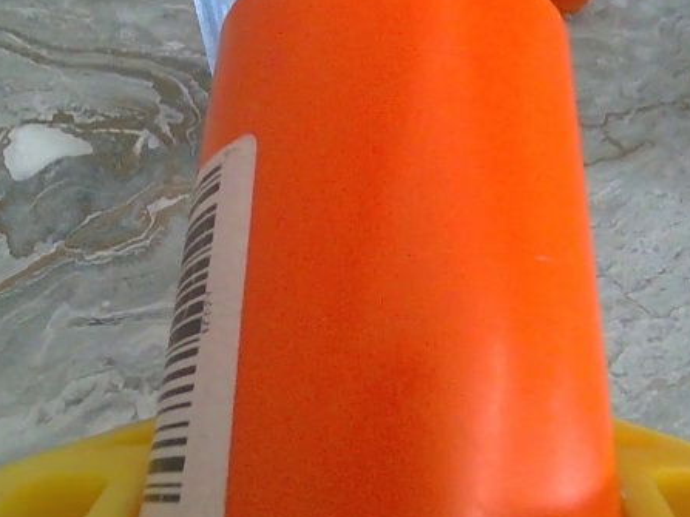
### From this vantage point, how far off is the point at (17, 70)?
7.0 inches.

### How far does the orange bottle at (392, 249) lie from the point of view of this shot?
2.2 inches.

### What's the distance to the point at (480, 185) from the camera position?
2.3 inches.

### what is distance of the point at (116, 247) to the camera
6.2 inches.

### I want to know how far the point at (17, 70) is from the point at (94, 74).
0.8 inches.

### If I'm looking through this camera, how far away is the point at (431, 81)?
2.4 inches.

